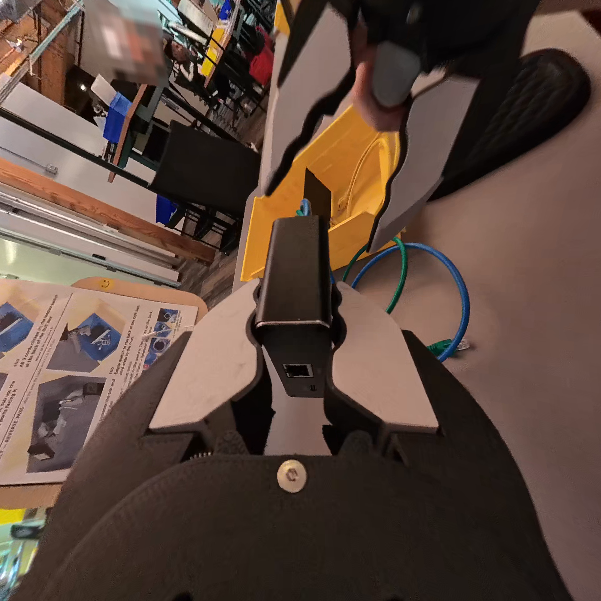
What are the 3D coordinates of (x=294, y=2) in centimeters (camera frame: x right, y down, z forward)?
(-1.8, -93.8, 79.4)

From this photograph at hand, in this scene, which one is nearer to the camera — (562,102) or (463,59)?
(463,59)

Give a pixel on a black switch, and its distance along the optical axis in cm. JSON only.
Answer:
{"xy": [292, 253], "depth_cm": 10.8}

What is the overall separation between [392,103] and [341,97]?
0.04 m

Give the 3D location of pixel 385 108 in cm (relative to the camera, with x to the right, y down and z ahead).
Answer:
(5.6, -12.7, 16.6)

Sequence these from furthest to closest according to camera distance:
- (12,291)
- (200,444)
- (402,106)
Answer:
1. (12,291)
2. (402,106)
3. (200,444)

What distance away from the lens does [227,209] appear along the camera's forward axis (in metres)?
1.01

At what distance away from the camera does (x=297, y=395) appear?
0.13m

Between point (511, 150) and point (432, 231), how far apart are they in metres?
0.11

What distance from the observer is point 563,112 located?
25.1cm

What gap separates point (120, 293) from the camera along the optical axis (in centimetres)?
46.3

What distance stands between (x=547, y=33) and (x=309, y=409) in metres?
0.57

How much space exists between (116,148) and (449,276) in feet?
8.99

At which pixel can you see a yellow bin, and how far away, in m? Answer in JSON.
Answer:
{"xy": [344, 156], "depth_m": 0.448}

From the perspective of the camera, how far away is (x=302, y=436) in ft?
1.28

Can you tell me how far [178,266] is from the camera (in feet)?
15.35

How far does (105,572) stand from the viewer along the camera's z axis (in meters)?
0.04

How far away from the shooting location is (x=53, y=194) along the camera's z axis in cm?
230.1

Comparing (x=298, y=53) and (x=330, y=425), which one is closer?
(x=298, y=53)
